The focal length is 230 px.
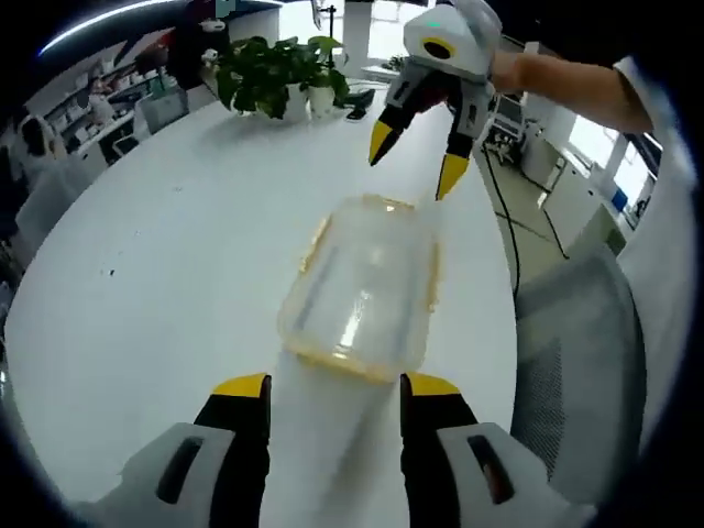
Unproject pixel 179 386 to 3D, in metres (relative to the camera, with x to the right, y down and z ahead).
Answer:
(-0.170, 0.122, 0.170)

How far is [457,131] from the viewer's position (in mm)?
170

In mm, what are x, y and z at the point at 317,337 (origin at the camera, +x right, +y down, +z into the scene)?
(-29, 69, 225)

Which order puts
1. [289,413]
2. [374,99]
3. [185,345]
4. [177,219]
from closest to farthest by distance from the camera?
[289,413] < [185,345] < [177,219] < [374,99]

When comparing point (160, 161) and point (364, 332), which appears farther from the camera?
point (160, 161)

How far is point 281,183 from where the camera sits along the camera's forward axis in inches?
14.78

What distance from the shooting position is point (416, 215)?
1.159ft

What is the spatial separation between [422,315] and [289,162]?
37.2cm

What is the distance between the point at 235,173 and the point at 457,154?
0.391 metres

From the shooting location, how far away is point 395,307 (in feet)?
0.830

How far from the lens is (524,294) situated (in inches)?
10.64

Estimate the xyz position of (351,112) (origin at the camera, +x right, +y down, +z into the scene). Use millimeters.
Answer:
(17, -515, 653)

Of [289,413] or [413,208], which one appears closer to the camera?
[289,413]

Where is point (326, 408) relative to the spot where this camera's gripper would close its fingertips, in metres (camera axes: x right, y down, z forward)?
(-0.016, 0.077, 0.059)

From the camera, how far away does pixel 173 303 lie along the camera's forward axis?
0.224 meters

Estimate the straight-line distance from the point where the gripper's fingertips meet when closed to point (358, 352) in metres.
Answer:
0.101

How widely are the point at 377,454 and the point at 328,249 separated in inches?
9.48

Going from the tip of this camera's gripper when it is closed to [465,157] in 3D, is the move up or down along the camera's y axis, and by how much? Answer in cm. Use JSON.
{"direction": "up", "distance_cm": 15.1}

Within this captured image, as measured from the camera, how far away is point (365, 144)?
499mm

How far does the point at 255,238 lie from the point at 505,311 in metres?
0.354

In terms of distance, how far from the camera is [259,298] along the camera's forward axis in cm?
24.3

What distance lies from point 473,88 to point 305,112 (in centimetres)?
54.7

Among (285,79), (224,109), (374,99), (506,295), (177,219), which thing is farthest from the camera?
(374,99)

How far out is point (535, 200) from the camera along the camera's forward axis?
6.919 ft

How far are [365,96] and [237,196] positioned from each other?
2.035 feet

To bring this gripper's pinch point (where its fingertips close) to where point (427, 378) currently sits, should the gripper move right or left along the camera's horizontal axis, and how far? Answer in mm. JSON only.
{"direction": "right", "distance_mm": 41}
